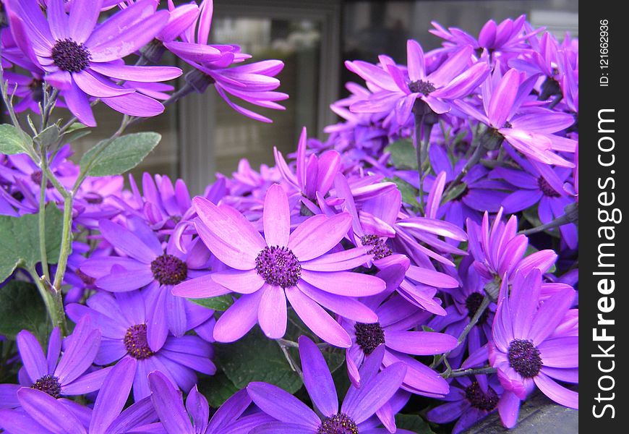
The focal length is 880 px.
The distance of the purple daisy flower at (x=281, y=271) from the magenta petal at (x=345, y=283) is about twenty-one millimetres.
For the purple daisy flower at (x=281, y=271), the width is fifty-nine millimetres.
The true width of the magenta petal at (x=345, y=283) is seven millimetres.
